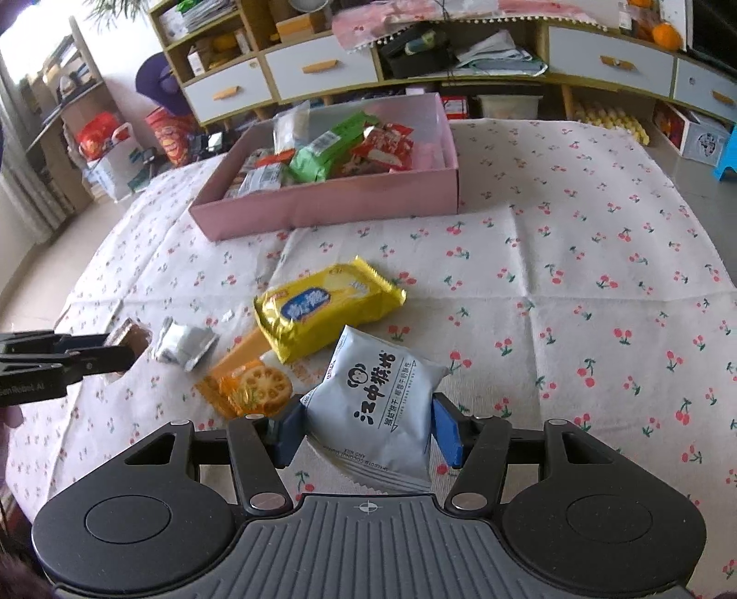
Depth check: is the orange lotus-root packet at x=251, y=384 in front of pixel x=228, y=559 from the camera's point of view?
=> No.
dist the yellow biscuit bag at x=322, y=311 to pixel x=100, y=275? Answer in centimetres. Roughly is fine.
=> About 39 centimetres.
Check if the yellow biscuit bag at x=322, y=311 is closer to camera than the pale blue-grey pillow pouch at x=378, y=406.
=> No.
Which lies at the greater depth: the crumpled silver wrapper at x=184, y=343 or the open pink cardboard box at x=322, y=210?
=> The open pink cardboard box is the farther one.
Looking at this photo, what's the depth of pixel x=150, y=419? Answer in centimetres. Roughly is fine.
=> 21 centimetres.
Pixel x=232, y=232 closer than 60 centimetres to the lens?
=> Yes.
